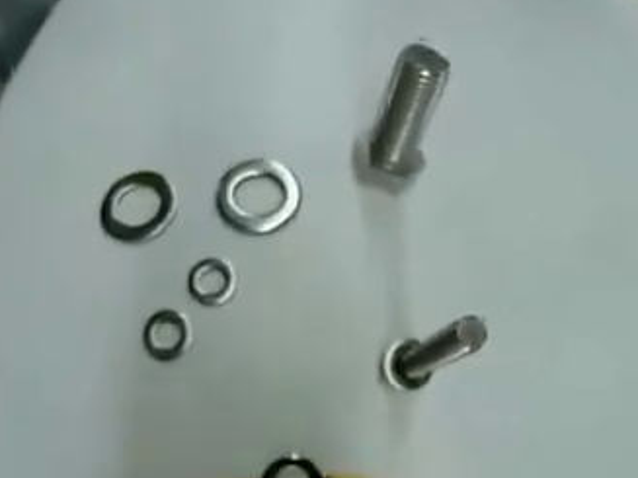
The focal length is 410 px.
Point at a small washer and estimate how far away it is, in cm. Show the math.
Position in the image: (256, 223)
Endpoints: (217, 196), (301, 196)
Size in pixels = 301 - 217 = 84 px
Physical size ≈ 3.6 cm
Depth = focal length · physical size / size in pixels = 410 · 3.6 / 84 = 17.6 cm
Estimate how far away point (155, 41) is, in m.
0.212
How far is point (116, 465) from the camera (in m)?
0.141
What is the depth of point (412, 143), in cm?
15.3
